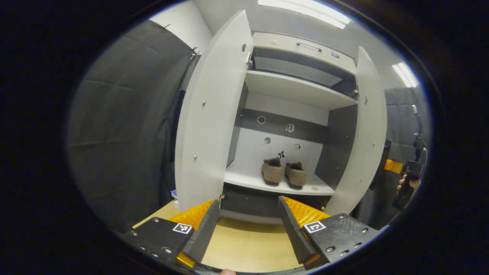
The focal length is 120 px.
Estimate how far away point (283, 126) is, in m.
0.65
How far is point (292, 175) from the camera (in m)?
0.42
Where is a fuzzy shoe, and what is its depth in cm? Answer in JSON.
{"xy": [272, 168], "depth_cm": 43.5}
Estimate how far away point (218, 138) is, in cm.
29.1
